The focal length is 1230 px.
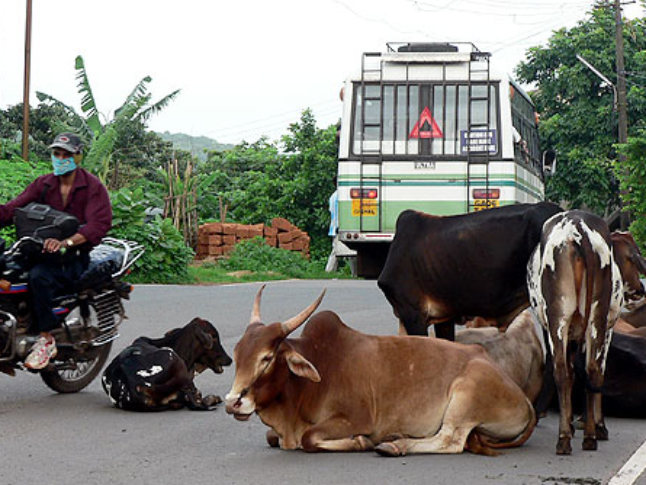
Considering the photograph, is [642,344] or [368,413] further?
[642,344]

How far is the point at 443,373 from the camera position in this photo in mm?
6915

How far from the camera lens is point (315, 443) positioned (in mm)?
6899

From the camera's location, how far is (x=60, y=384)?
925 cm

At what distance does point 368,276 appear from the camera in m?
23.1

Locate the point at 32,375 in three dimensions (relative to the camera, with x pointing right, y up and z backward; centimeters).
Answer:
(-243, -111, -1025)

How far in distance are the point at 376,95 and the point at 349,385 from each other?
46.0 feet

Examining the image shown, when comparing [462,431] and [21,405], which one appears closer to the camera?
[462,431]

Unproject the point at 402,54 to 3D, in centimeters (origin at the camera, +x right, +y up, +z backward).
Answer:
(131, 310, -2039)

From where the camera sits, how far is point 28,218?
8.67 meters

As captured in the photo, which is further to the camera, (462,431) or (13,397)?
(13,397)

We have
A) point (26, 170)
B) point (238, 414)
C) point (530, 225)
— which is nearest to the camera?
point (238, 414)

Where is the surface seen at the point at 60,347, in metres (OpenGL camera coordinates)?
(-1.89, -0.76, -8.84)

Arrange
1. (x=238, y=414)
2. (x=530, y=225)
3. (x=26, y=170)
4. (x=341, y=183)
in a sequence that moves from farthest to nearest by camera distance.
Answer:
1. (x=26, y=170)
2. (x=341, y=183)
3. (x=530, y=225)
4. (x=238, y=414)

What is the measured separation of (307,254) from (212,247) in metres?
3.28

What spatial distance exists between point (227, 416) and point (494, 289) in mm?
2005

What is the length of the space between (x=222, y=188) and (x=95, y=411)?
35.2 metres

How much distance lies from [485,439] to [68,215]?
11.2ft

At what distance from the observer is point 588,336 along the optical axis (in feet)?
23.2

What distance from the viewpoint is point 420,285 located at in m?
8.59

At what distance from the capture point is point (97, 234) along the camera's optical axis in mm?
8777

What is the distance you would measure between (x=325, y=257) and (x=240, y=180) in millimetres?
7596

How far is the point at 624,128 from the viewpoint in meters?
40.5
